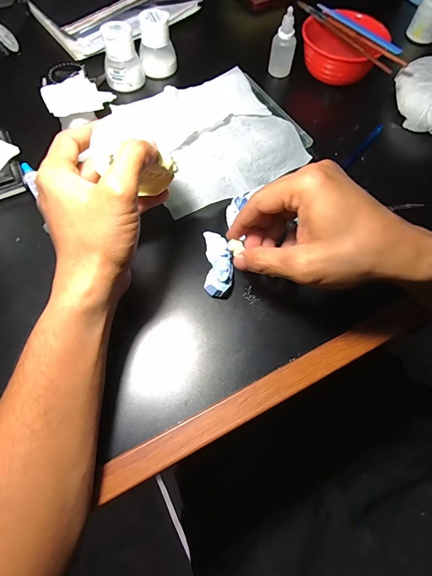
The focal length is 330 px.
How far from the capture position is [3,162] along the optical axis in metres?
0.346

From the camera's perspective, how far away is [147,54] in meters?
0.444

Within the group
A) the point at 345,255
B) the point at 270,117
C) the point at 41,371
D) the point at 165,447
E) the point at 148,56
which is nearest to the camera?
the point at 41,371

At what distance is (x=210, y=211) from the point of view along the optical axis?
0.360 m

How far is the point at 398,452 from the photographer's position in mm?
461

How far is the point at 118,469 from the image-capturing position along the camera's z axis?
0.813 ft

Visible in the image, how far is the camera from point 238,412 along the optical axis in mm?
270

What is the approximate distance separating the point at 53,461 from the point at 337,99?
0.512m

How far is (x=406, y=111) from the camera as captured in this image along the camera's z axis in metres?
0.423

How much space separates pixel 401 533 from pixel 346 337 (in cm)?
16.6

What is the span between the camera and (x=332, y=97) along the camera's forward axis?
1.490 feet

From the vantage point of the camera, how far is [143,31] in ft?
1.364

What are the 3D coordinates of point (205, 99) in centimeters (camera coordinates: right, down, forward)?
(-1.2, -23.0, 40.4)

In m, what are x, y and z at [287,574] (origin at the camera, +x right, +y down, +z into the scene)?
(0.087, 0.349, 0.404)

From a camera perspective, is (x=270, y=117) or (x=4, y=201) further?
(x=270, y=117)

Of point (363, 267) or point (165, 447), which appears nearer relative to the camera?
point (363, 267)

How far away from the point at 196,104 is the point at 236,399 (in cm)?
33.9

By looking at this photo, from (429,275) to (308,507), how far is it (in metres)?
0.359

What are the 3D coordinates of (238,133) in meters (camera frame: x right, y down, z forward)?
(0.026, -0.182, 0.389)

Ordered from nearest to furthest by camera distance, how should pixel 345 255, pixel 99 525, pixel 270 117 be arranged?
pixel 345 255
pixel 270 117
pixel 99 525

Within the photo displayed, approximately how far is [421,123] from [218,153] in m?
0.262

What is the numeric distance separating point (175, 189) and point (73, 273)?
171mm

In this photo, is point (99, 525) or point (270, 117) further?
point (99, 525)
